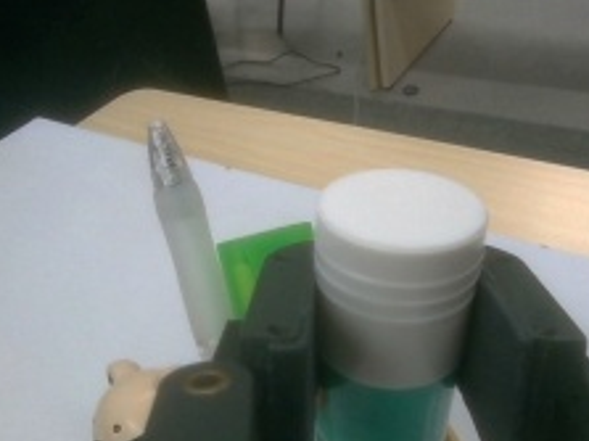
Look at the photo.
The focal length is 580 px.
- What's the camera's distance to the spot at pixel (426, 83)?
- About 180.9 centimetres
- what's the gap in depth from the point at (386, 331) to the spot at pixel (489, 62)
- About 177.5 centimetres
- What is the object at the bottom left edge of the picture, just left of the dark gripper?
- It is a small beige figure that looks like a toy bear or similar animal, partly hidden by the gripper.
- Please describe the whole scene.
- A dark gripper is holding a teal container with a white lid above a light wood table covered by a white sheet. A slim translucent pen-like object, a bright green item and a small beige animal figure are on the sheet. Behind the table are a grey floor, a dark shape on the left, a cable and a wooden panel.
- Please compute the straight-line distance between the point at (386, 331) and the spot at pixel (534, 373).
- About 2.2 centimetres
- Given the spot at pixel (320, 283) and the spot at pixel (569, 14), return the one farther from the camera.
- The spot at pixel (569, 14)
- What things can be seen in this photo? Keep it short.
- A white-capped container, gripper jaws, a pen-like object, a green item, a small beige figure, white sheet, table.
